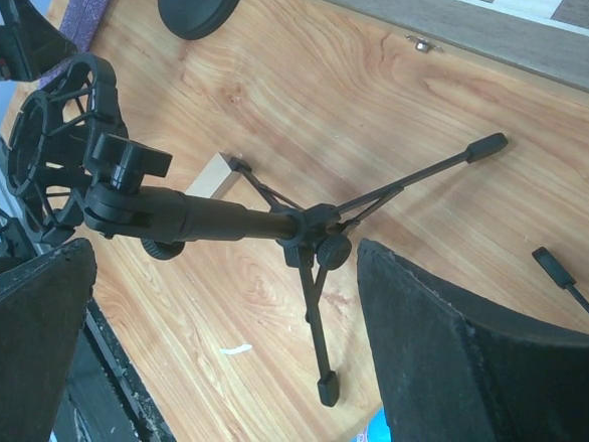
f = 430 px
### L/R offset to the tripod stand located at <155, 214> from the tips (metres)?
It comes to 0.025m to the left.

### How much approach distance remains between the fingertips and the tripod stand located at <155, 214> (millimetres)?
I'd say 16mm.

